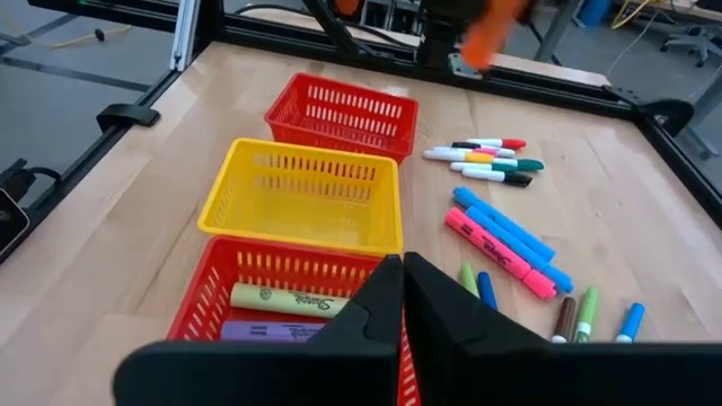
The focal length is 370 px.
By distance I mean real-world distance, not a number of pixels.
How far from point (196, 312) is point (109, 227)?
14.8cm

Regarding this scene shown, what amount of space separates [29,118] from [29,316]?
6.044 ft

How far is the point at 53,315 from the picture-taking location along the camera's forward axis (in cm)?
25.5

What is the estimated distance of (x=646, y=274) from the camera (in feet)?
1.235

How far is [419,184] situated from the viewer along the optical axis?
41.8cm

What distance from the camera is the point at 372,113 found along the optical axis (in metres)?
0.450

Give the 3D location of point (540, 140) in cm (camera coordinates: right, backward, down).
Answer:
(25.8, -53.0, -9.4)

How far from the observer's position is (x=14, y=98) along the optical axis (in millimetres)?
1644

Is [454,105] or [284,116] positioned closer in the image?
[284,116]

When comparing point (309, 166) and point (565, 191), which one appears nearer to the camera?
point (309, 166)

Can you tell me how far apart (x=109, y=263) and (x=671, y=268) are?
0.544m

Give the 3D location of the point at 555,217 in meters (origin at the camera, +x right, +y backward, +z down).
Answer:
(0.220, -0.417, 0.014)

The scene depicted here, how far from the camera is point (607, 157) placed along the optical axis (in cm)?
52.8

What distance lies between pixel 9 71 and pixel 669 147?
101.90 inches

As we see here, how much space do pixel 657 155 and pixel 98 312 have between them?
726 millimetres

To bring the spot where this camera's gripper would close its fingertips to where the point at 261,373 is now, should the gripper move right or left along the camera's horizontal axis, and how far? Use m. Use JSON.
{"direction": "left", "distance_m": 0.021}

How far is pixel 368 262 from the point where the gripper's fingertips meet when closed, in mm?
160

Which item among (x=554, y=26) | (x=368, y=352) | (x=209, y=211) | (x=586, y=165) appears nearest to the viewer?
(x=368, y=352)

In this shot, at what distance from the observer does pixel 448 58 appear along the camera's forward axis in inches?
23.20

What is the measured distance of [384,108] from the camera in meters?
0.445

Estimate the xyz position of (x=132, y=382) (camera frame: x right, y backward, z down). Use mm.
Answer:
(-23, -36, 18)

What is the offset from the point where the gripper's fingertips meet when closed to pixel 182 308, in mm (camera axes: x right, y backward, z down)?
(-119, -108, 44)

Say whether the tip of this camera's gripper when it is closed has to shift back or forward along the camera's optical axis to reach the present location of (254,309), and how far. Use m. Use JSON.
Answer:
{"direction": "forward", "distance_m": 0.165}

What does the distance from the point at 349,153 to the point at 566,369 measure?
0.318 meters

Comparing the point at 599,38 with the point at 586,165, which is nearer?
the point at 586,165

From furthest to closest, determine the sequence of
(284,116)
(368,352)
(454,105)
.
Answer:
(454,105) > (284,116) > (368,352)

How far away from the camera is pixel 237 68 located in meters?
0.535
